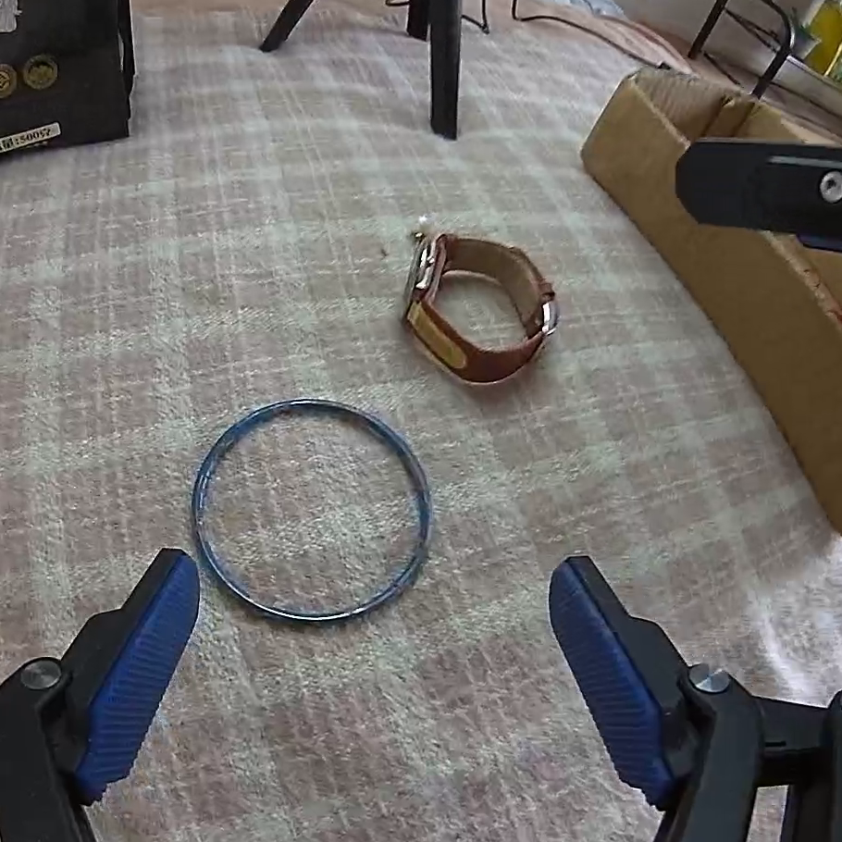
Moving the shallow cardboard box at (770, 293) the least distance sideways to touch a side border, which border, right or left, would it touch? Answer in JSON.
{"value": "right"}
Would a gripper nudging the shallow cardboard box at (770, 293) straight to the image's closest side edge push it right or left? Answer in JSON.
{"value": "right"}
